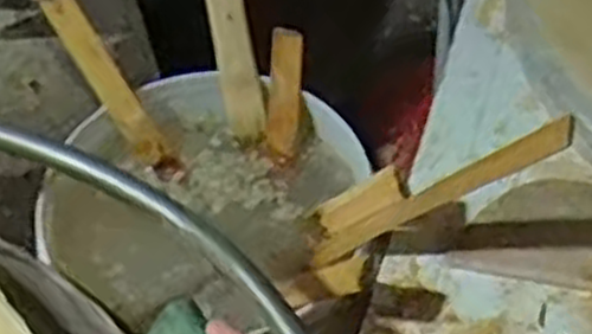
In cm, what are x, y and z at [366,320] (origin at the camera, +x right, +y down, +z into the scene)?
(5.8, 12.7, 77.5)

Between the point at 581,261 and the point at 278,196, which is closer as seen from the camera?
the point at 581,261

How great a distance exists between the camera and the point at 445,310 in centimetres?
75.9

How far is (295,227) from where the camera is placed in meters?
0.871

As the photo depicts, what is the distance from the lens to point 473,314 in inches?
29.81

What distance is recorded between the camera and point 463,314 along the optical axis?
757 millimetres

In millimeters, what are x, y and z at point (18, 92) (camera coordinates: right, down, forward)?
(-283, -75, 1024)

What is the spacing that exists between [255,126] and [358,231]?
176mm

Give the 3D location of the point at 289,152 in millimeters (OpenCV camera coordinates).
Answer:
(-5, -14, 900)

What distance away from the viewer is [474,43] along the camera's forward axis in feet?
3.069

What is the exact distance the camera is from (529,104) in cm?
89.4

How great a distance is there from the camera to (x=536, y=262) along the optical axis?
0.778 metres

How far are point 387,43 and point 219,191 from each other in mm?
944

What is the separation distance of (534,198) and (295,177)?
9.04 inches

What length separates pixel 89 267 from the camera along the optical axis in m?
0.854

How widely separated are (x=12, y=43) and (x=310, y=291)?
43.2 centimetres

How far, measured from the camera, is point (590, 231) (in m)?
0.799

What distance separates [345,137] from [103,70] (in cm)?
22.3

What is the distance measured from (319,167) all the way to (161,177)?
151 mm

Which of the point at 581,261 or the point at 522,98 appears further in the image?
the point at 522,98
